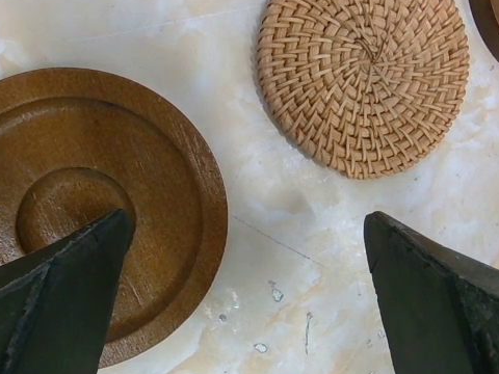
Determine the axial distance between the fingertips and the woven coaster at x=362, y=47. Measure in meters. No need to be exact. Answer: 0.07 meters
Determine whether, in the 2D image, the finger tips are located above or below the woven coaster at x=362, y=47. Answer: Below
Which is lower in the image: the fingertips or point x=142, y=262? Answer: Point x=142, y=262
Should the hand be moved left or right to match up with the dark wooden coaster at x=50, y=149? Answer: Left
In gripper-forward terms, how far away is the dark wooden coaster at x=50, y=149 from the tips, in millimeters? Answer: 15 millimeters
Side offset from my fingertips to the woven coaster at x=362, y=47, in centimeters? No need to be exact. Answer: Right 5 centimeters
